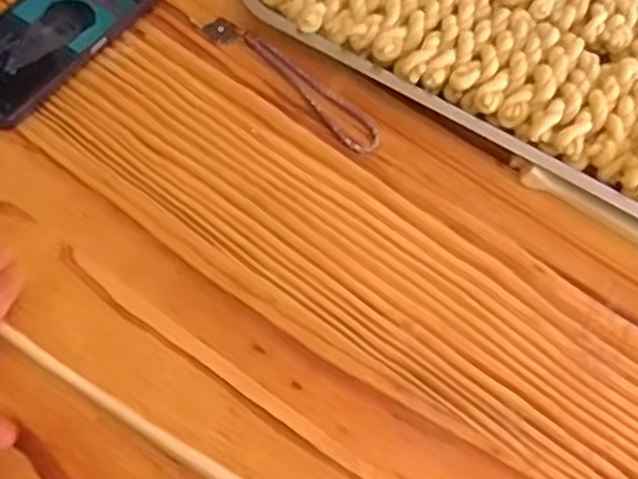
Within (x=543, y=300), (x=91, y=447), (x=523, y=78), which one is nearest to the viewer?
(x=91, y=447)

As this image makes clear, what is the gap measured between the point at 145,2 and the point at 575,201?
32.6cm

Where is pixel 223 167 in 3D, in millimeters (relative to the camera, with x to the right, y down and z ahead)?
(-61, -46, 473)

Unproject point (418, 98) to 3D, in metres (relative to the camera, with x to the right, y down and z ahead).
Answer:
(0.069, -0.098, 0.513)

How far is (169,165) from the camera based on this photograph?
47.4 cm

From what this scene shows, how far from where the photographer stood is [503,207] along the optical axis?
0.474 m

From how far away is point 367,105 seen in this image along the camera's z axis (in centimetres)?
50.8

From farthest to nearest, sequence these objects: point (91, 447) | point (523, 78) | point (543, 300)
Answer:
point (523, 78) → point (543, 300) → point (91, 447)

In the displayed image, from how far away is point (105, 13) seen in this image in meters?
0.512

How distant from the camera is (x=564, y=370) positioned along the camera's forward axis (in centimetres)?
42.9

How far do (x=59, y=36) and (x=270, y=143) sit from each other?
0.172m

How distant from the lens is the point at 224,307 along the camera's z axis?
43.1 centimetres

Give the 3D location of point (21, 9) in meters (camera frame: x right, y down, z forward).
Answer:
(-0.212, -0.163, 0.517)

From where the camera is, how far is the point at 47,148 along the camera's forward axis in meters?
0.479

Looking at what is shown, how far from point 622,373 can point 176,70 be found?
340mm

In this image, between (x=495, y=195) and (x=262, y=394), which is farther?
(x=495, y=195)

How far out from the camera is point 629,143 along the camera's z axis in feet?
1.590

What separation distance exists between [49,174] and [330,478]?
0.829ft

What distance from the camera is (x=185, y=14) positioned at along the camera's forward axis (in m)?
0.532

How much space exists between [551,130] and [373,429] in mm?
224

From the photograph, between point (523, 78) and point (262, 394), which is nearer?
point (262, 394)

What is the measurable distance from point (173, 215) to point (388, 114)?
16.2 centimetres

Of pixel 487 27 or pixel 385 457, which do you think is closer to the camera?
pixel 385 457
